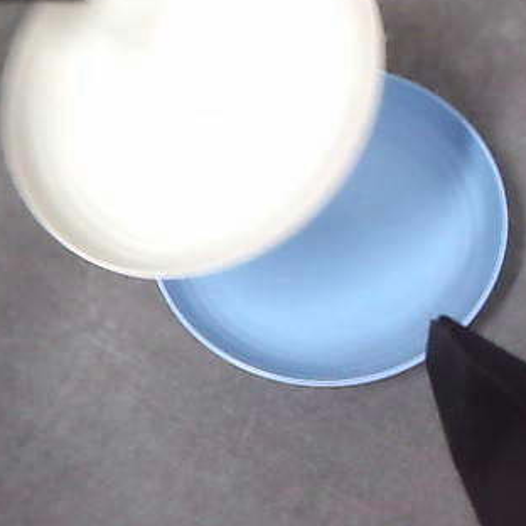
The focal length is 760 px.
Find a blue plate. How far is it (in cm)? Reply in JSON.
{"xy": [334, 307], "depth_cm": 42.5}
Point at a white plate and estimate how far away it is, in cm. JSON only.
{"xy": [189, 105], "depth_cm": 38.8}
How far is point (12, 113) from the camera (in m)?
0.404
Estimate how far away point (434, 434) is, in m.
0.382
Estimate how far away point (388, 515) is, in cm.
36.8
